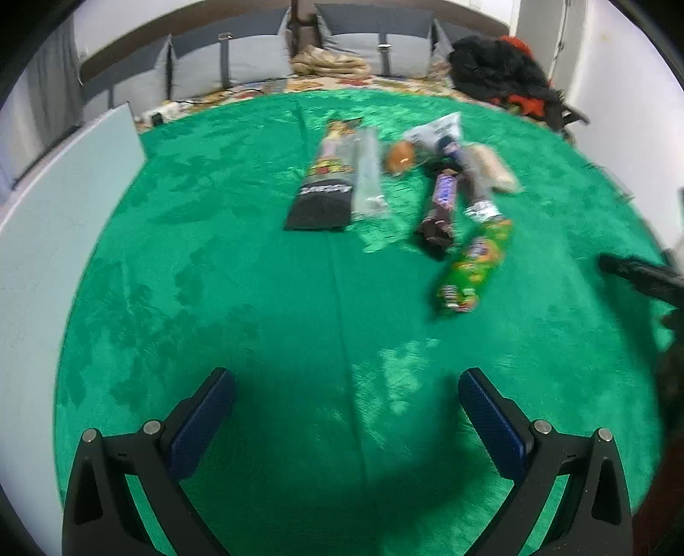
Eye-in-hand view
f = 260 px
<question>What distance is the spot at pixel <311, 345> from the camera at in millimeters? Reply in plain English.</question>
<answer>The spot at pixel <311, 345> sits 123 mm from the camera.</answer>
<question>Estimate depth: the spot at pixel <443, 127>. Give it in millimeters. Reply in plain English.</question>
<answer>The spot at pixel <443, 127> is at a depth of 189 mm.</answer>
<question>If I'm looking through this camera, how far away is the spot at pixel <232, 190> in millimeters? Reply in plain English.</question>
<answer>The distance from the camera to the spot at pixel <232, 190> comes out to 194 mm.</answer>
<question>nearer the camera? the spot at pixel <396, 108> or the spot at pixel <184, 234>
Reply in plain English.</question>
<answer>Comparing the spot at pixel <396, 108> with the spot at pixel <184, 234>, the nearer to the camera is the spot at pixel <184, 234>.</answer>
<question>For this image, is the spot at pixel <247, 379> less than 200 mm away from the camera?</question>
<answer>yes</answer>
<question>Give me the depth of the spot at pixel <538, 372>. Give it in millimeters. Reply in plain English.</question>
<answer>The spot at pixel <538, 372> sits 114 mm from the camera.</answer>
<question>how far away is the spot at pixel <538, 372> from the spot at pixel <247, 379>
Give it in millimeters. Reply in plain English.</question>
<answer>The Euclidean distance from the spot at pixel <247, 379> to the spot at pixel <538, 372> measures 154 mm.</answer>
